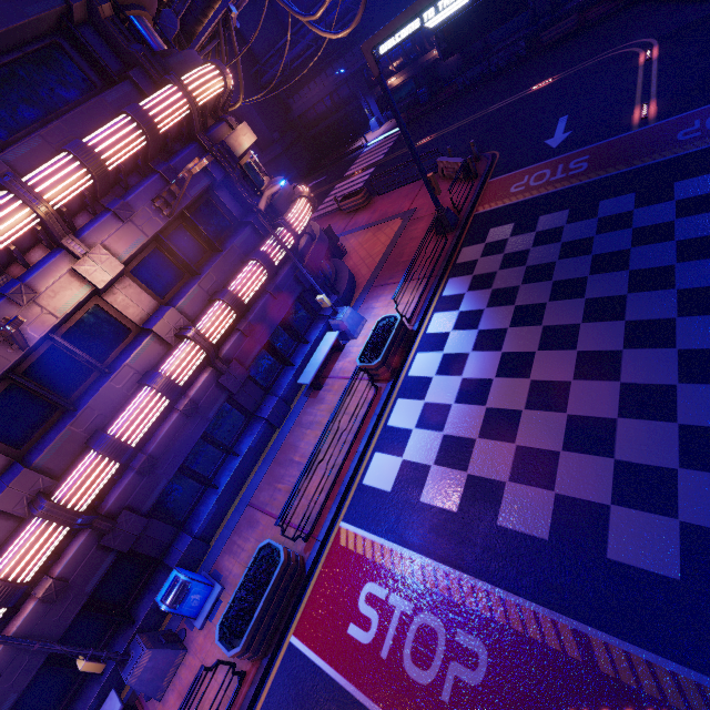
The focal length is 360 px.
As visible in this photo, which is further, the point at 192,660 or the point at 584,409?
the point at 192,660

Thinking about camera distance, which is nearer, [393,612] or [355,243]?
[393,612]

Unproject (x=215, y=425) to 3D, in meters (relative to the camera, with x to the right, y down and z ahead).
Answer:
(-4.72, 2.39, 12.04)

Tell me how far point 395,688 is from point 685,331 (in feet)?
30.4

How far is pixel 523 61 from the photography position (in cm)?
2534

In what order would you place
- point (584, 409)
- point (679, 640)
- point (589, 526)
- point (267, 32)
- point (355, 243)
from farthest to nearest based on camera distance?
point (267, 32)
point (355, 243)
point (584, 409)
point (589, 526)
point (679, 640)

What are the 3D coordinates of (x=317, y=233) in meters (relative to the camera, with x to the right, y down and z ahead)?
(-1.61, -5.25, 15.34)

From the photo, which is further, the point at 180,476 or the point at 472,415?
the point at 180,476

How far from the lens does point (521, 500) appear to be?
729 centimetres

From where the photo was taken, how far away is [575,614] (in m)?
5.79

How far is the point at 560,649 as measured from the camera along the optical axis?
5.62 metres

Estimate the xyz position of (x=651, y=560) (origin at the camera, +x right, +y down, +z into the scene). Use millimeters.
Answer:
(4767, 3306, 5703)

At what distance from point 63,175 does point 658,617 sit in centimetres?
1379

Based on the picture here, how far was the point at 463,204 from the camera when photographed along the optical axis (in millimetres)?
16172

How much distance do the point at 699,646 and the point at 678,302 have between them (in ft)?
22.1

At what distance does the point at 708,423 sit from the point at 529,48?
30.0 metres

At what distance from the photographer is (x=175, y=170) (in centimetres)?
1047

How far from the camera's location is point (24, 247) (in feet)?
26.2

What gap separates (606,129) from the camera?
14.3 m

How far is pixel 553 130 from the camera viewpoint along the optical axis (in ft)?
54.5

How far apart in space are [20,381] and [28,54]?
7896 millimetres

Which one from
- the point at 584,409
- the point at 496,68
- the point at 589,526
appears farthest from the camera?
the point at 496,68

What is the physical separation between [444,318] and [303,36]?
35938 millimetres
